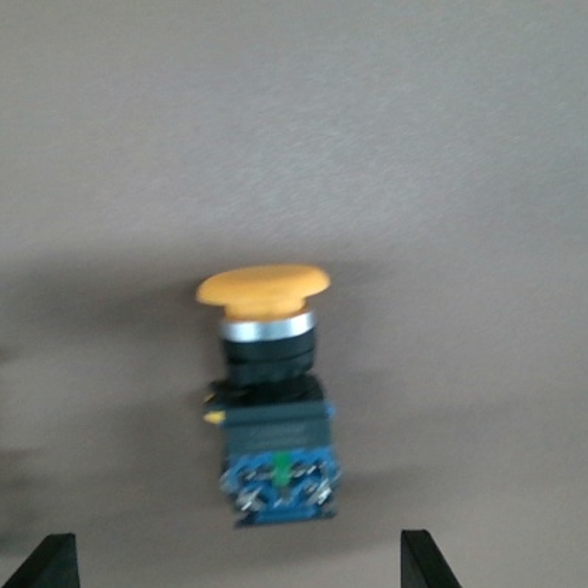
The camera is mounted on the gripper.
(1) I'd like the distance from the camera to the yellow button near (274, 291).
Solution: 17.0 cm
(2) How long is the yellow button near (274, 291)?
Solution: 3.8 cm
